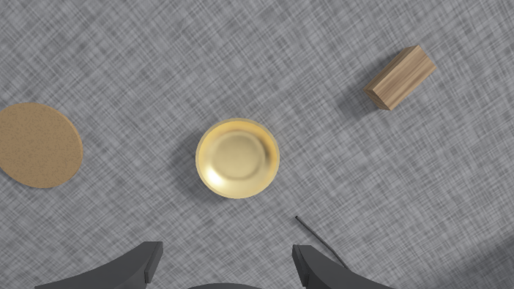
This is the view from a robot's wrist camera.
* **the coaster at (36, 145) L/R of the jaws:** Left.
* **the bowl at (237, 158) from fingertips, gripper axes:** Right 0.7 centimeters / up 1.2 centimeters / forward 12.3 centimeters.
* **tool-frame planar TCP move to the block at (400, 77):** Right 15.2 centimeters / up 8.9 centimeters.
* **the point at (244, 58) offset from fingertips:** Right 1.3 centimeters / up 10.7 centimeters / forward 12.7 centimeters.
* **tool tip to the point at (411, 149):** 23.0 centimeters.
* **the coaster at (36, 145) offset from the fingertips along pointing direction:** 11.9 centimeters.
